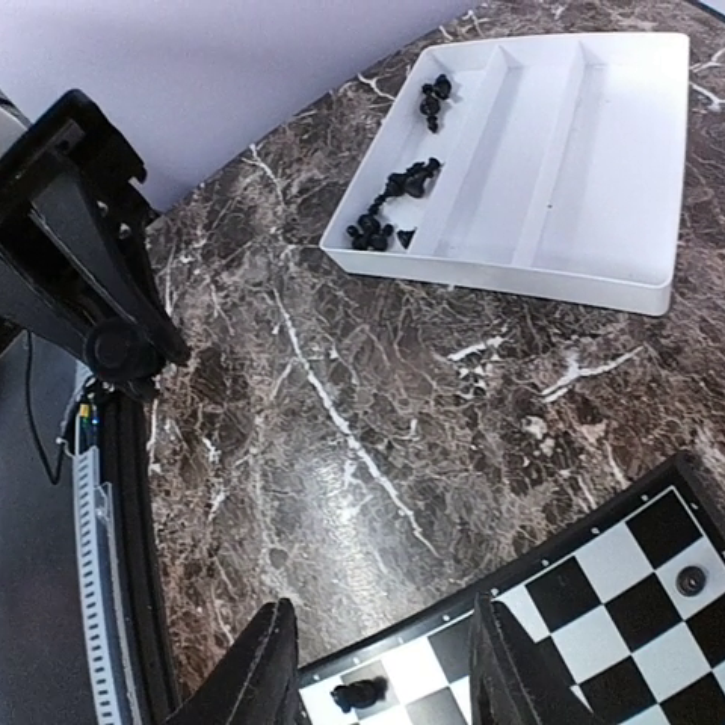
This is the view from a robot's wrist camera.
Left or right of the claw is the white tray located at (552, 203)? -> Right for the white tray located at (552, 203).
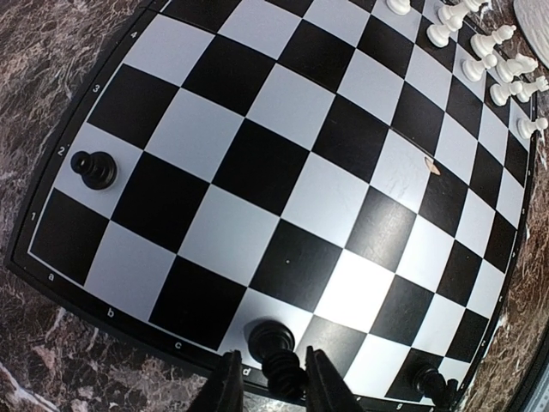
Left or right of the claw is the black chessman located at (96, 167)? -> Left for the black chessman located at (96, 167).
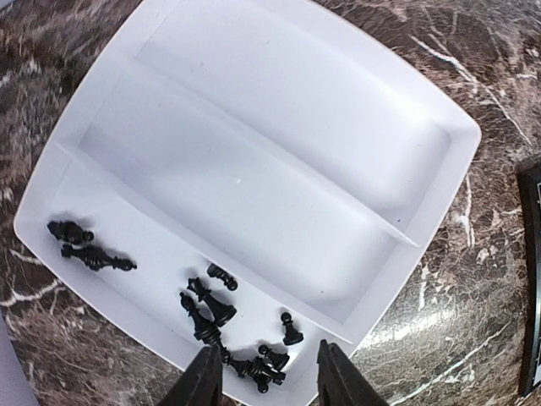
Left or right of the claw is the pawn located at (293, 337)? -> Right for the pawn located at (293, 337).
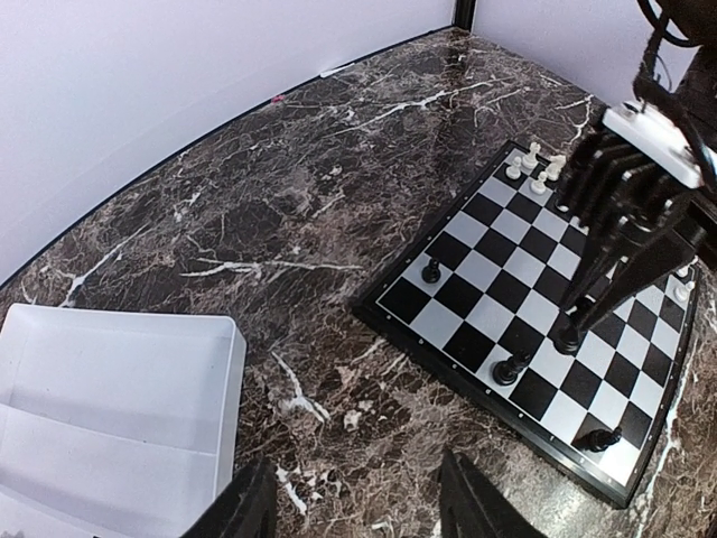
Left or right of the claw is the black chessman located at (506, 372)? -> Right for the black chessman located at (506, 372).
